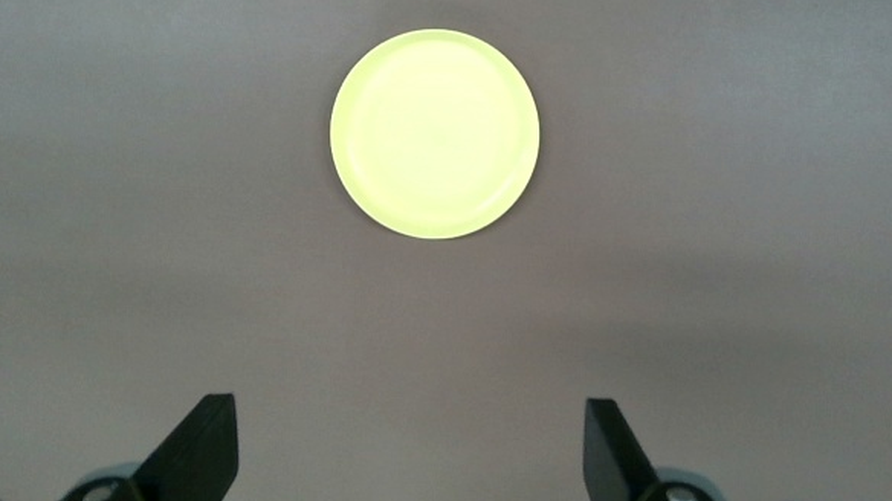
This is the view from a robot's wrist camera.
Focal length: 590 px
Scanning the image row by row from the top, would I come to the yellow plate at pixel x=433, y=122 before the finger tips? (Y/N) Y.
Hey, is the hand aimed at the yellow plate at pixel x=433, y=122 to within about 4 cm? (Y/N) N
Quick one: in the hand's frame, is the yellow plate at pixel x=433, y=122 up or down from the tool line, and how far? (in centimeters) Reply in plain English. It's 8.4 cm up in the gripper's frame.
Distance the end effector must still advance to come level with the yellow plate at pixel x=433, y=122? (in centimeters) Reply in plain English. 38.1 cm from the fingertips.
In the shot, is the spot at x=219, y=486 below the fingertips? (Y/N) Y.
